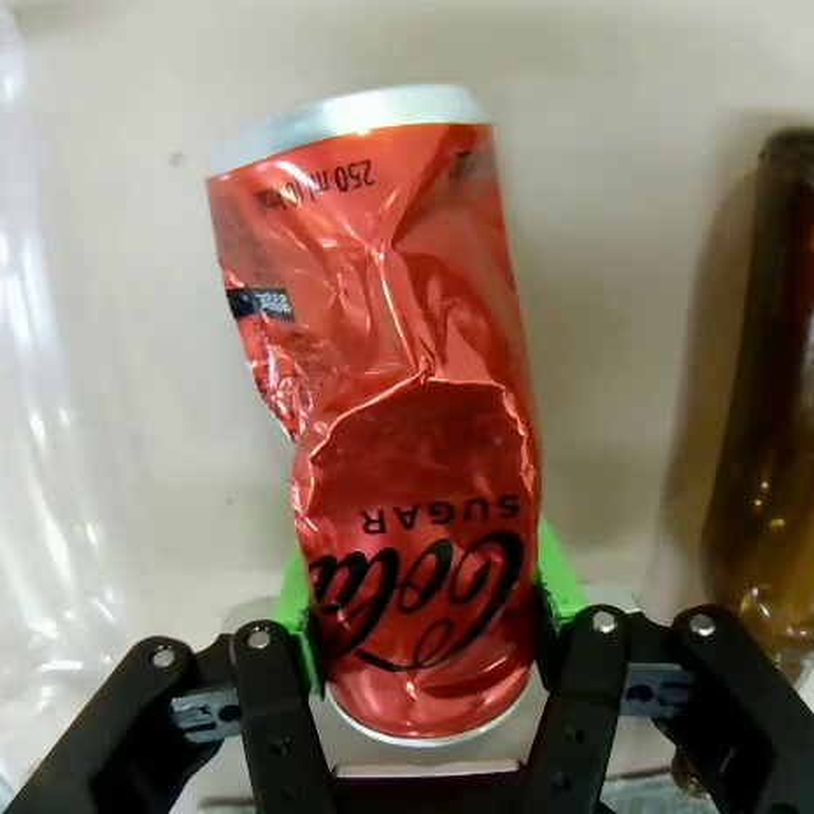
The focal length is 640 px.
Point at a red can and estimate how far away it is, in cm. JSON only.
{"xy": [358, 218], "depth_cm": 9.1}
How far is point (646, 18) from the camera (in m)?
0.12
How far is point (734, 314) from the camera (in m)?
0.14
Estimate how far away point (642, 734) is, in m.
0.19
